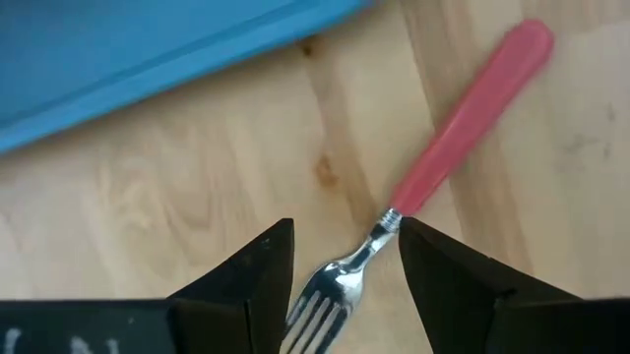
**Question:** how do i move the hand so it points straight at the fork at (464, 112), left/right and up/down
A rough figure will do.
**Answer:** 6 cm right / 3 cm up

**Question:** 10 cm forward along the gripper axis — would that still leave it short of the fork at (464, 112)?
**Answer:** nope

